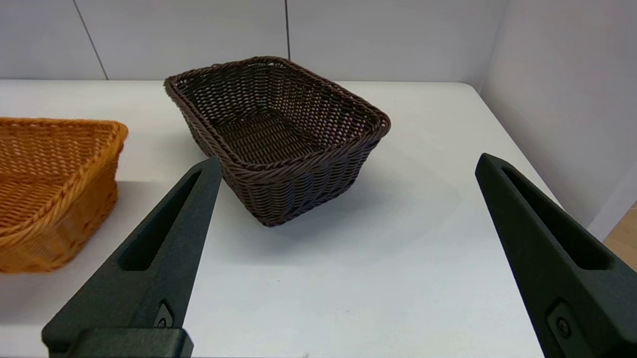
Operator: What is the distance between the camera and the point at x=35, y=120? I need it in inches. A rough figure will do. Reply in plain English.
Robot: In this image, the depth of the point at x=35, y=120 is roughly 15in.
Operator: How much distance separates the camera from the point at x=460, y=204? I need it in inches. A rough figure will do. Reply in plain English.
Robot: The camera is separated from the point at x=460, y=204 by 15in.
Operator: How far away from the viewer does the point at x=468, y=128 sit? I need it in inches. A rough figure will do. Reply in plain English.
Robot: The distance from the camera to the point at x=468, y=128 is 20in.
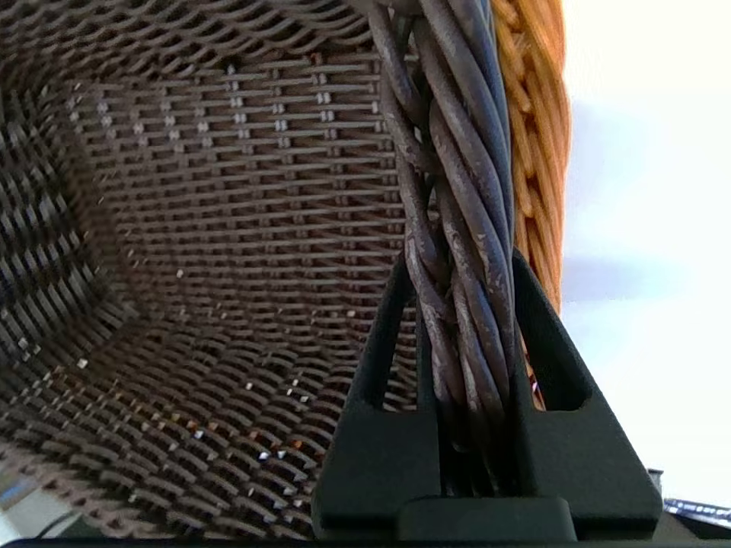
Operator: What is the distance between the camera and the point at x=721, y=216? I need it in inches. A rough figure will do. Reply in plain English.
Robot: In this image, the depth of the point at x=721, y=216 is roughly 8in.
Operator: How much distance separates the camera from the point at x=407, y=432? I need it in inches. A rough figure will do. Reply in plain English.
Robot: The camera is separated from the point at x=407, y=432 by 3in.
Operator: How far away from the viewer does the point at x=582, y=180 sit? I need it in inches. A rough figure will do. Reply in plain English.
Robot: The distance from the camera to the point at x=582, y=180 is 9in.
